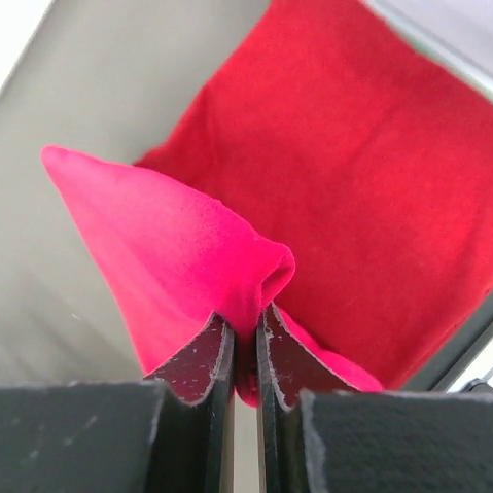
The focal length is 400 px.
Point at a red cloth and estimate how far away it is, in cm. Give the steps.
Pixel: (406, 192)
Opposite edges: (222, 66), (488, 290)
Span in pixels = √((488 − 222)² + (290 − 66)²) = 348 px
Physical span ≈ 24.2 cm
Depth = focal length × physical span / span in pixels = 400 × 24.2 / 348 = 27.8 cm
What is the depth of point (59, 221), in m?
0.379
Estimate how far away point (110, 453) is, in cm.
3.0
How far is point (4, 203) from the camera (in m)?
0.391
